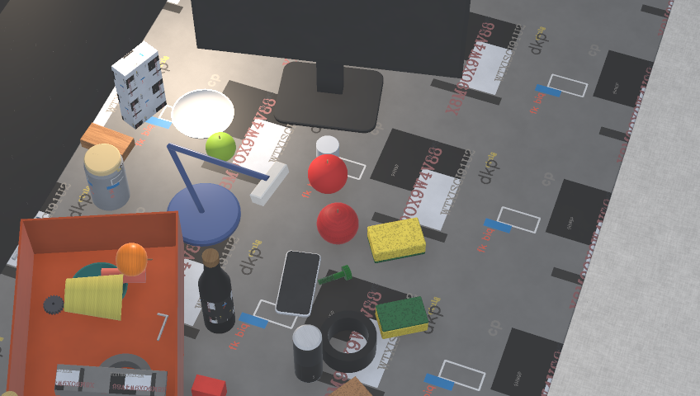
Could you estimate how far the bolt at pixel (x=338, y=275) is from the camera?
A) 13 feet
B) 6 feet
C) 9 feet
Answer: C)
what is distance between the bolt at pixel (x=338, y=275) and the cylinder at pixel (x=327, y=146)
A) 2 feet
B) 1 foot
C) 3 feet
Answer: B)
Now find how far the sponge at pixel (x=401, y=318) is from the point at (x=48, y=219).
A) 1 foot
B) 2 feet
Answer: B)
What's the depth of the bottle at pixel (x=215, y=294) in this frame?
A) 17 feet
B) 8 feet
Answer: B)
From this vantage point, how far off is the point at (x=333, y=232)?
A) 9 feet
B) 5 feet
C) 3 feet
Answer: A)
